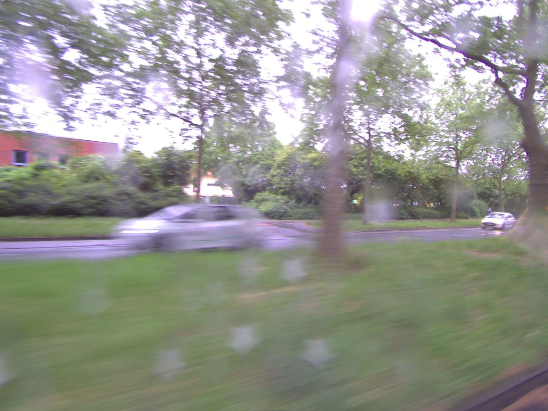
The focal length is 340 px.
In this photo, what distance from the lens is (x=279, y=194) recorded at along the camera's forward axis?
30.0 m

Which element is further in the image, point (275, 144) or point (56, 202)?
point (275, 144)

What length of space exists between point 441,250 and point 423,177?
114 ft

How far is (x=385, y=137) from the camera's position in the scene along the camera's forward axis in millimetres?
28620

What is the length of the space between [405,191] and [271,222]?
3822 cm

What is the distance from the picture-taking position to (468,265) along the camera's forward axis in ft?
19.2

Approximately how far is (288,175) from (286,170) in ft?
9.44

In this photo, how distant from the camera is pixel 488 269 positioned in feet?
18.0

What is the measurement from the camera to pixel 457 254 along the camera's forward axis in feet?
23.7

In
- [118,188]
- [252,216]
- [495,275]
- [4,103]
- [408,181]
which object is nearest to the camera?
[495,275]

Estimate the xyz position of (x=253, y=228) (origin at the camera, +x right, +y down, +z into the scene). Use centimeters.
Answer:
(-63, 70, 1064)

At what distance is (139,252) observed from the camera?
18.9 feet

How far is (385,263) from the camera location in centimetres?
530

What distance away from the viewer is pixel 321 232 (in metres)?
6.09

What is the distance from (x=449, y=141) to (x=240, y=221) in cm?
2528

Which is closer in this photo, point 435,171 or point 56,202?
point 56,202

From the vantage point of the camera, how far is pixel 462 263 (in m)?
6.14

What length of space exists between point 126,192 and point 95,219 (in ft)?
23.3

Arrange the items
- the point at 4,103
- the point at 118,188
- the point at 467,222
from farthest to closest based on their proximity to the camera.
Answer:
1. the point at 467,222
2. the point at 118,188
3. the point at 4,103

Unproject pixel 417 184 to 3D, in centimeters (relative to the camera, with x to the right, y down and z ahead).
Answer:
(1773, -250, 4134)

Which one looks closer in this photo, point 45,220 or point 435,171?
point 45,220

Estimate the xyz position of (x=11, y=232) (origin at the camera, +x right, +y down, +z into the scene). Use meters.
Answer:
(-9.52, 0.95, 12.40)

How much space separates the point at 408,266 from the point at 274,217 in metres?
6.40
